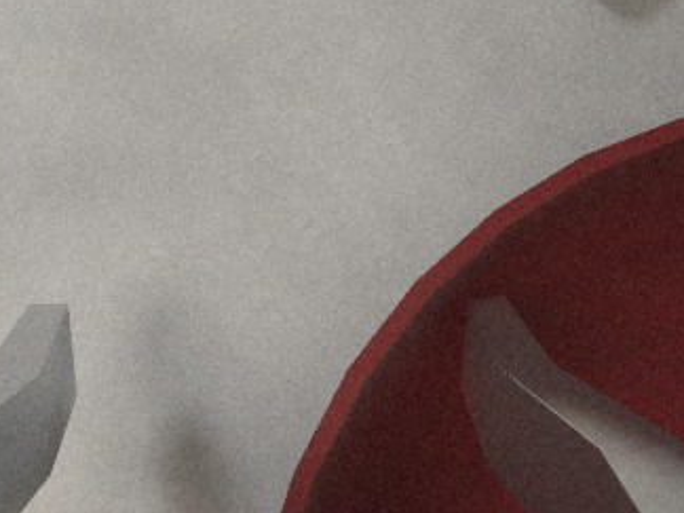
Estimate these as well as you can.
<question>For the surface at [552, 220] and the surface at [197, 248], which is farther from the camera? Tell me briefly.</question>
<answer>The surface at [197, 248] is farther.</answer>
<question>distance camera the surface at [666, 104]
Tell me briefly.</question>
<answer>20.8 cm from the camera.</answer>
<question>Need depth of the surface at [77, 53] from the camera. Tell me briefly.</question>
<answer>I'd say 19.6 cm.</answer>
